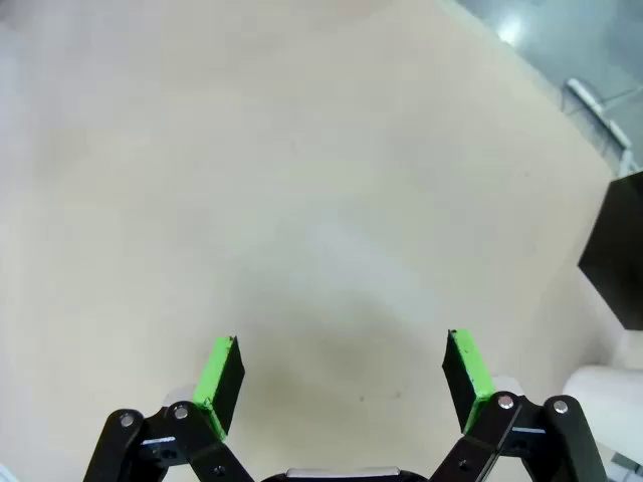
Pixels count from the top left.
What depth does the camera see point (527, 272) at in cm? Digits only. 27.1
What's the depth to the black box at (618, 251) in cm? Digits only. 24.3
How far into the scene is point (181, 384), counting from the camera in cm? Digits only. 23.4
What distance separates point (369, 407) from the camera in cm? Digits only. 24.7
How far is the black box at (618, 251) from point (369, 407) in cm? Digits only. 25.0
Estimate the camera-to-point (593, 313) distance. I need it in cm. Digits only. 27.8
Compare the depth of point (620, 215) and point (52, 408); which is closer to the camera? point (52, 408)
